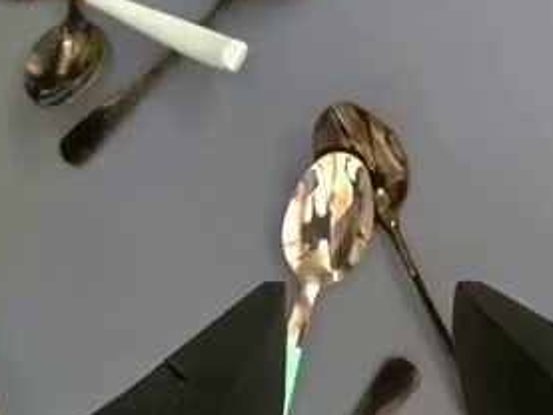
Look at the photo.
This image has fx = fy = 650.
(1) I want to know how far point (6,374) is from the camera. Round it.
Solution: 31 centimeters
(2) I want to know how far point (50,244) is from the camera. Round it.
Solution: 31 centimeters
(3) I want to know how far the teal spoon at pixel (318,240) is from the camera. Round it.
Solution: 28 centimeters
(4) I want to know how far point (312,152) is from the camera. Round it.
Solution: 30 centimeters
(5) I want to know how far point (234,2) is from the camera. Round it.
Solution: 32 centimeters
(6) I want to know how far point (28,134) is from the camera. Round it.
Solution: 33 centimeters
